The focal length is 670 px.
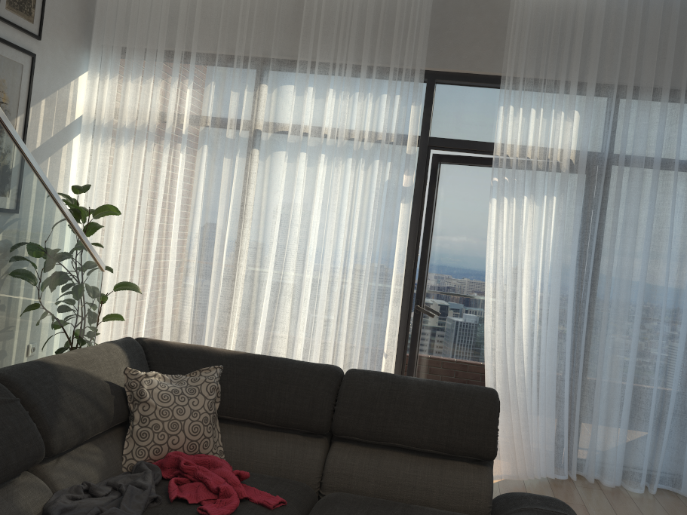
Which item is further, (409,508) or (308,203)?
(308,203)

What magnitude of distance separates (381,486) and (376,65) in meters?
2.72

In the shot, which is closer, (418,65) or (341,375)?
(341,375)

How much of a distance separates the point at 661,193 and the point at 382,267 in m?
1.77

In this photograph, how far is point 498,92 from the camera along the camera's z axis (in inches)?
175

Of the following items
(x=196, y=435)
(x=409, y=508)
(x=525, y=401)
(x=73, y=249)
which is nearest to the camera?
(x=409, y=508)

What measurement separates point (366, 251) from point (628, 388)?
6.00 ft

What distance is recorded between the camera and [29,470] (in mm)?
2068

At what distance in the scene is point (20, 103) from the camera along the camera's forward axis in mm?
4065

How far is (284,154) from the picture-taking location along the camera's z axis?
4508 mm

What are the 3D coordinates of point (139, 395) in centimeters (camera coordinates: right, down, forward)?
(-75, 51, 251)

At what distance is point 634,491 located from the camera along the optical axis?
3.96 m

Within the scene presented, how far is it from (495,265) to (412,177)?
76 cm

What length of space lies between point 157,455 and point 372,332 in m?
2.03

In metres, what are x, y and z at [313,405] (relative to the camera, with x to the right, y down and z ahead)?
(-0.12, 0.59, 2.67)

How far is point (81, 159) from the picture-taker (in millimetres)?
4593

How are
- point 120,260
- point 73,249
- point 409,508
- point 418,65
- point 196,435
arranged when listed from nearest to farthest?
point 409,508
point 196,435
point 73,249
point 418,65
point 120,260

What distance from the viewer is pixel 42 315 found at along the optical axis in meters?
2.64

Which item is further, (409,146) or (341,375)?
(409,146)

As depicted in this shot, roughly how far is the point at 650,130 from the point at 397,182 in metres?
1.57

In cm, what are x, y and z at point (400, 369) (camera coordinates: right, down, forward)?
(38, 75, 448)

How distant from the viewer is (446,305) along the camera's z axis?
465cm

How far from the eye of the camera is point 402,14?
4244 millimetres
